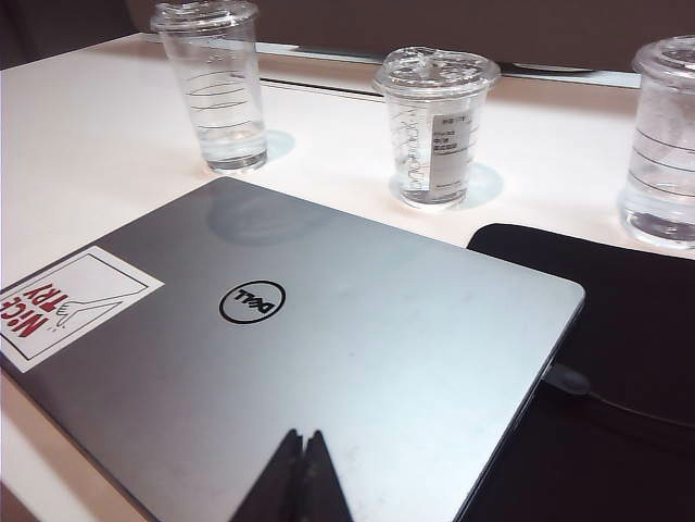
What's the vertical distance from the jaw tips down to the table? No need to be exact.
Approximately 5 inches

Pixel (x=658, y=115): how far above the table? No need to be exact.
Approximately 4 inches

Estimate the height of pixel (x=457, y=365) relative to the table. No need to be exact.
Approximately 1 inch

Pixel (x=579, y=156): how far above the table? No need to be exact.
Approximately 0 inches

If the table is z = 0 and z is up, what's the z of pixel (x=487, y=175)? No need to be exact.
Approximately 0 inches

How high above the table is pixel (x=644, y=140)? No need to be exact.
Approximately 3 inches

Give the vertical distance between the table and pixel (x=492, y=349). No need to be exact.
Approximately 1 inch

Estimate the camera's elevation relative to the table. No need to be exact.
Approximately 8 inches

